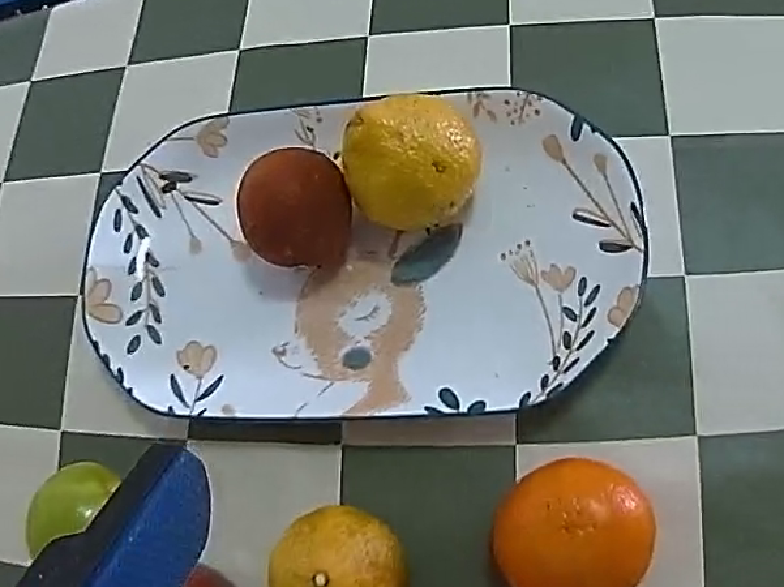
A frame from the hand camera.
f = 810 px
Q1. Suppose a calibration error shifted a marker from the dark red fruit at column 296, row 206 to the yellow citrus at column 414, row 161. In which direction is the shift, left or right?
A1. right

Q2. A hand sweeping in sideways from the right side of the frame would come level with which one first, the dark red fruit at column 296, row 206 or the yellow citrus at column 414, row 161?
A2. the yellow citrus

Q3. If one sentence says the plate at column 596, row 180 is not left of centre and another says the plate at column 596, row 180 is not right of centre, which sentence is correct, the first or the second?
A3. the first

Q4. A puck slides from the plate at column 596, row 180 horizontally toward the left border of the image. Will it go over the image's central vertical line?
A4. yes

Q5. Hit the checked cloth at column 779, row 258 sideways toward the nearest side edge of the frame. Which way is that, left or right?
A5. right

